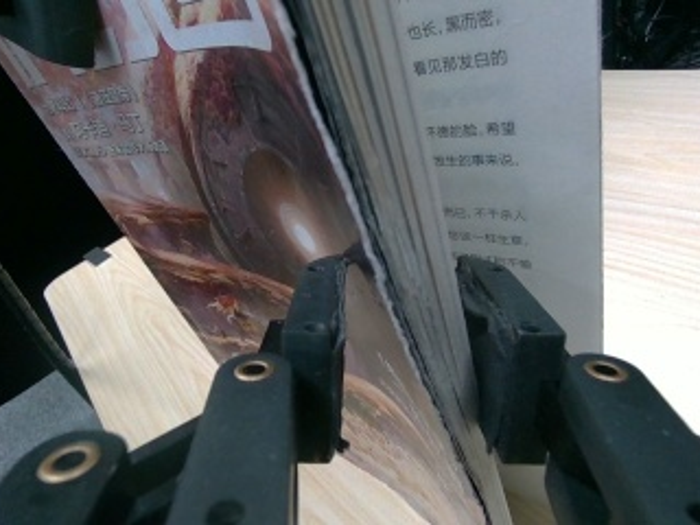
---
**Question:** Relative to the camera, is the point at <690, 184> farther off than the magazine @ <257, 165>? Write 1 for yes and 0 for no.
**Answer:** 1

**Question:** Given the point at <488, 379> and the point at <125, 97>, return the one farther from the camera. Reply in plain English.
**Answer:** The point at <125, 97> is farther.

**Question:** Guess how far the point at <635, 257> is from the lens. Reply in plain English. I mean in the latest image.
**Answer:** The camera is 0.295 m from the point at <635, 257>.

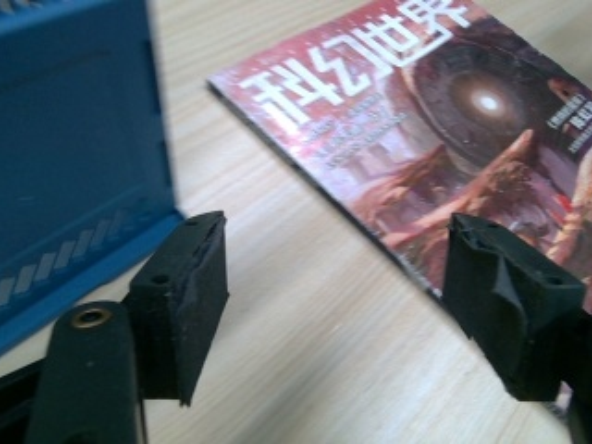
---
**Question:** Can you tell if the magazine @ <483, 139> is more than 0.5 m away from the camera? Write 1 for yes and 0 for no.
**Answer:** 0

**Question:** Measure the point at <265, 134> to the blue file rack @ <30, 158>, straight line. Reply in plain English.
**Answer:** Somewhere around 0.115 m.

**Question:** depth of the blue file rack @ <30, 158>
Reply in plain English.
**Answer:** Maybe 0.104 m.

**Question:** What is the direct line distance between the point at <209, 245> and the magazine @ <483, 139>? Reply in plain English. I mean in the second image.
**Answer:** Just about 0.188 m.

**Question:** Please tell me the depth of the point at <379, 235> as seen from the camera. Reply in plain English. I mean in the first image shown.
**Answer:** Around 0.074 m.

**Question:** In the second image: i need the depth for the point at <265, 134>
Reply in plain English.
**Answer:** The camera is 0.202 m from the point at <265, 134>.

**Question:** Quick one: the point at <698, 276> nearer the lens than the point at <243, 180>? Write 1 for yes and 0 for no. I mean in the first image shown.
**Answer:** 0

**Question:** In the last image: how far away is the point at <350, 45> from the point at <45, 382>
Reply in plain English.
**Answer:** roughly 0.248 m

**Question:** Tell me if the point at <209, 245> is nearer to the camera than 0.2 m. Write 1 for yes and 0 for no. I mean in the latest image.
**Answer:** 1

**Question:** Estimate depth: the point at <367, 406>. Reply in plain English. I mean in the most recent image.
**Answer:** Roughly 0.142 m from the viewpoint.

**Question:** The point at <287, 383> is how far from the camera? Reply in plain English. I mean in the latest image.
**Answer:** 0.142 m.

